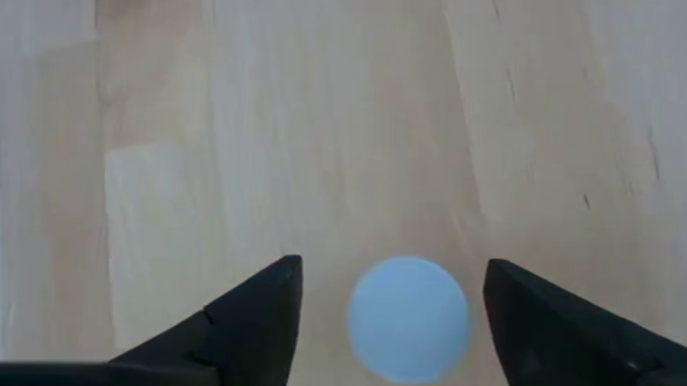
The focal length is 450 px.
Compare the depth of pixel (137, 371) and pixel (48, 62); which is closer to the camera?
pixel (137, 371)
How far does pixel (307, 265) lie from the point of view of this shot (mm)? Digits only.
161
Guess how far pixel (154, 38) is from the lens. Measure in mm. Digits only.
187
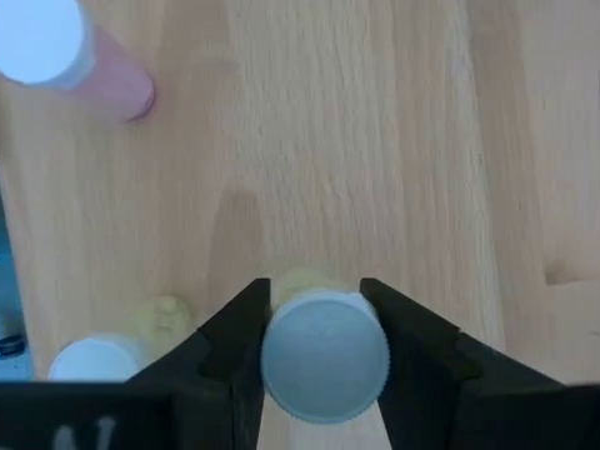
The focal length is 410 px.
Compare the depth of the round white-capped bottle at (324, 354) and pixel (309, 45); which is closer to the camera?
round white-capped bottle at (324, 354)
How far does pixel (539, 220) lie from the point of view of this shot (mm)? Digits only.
210
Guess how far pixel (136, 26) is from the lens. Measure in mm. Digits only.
158
